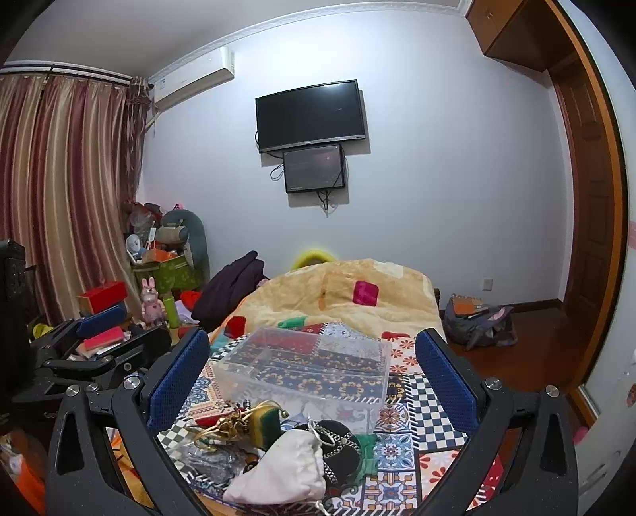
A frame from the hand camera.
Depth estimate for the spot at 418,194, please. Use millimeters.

1454

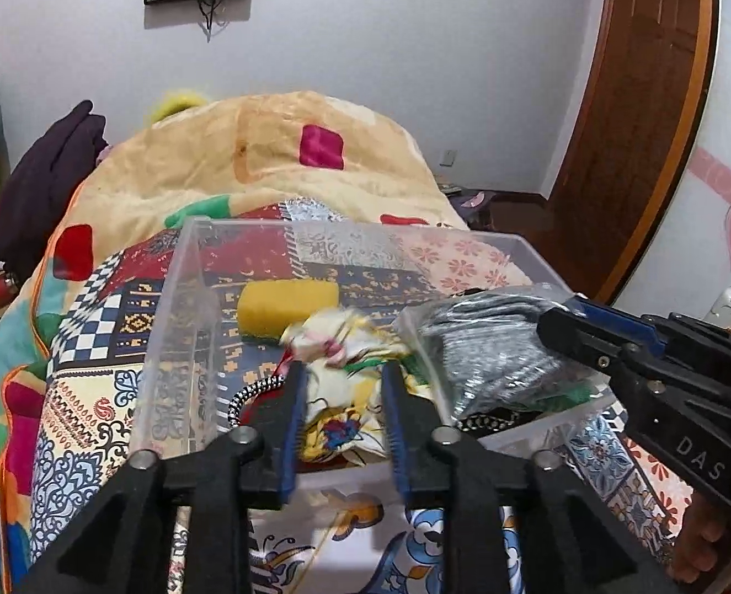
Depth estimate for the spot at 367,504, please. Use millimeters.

150

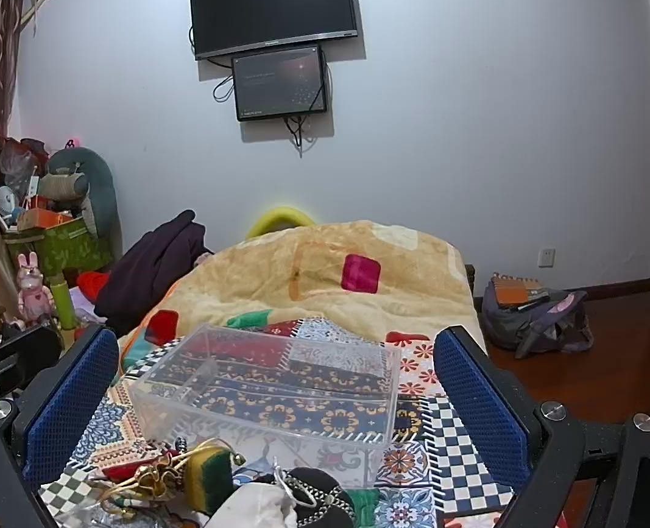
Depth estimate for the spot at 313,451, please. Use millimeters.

302

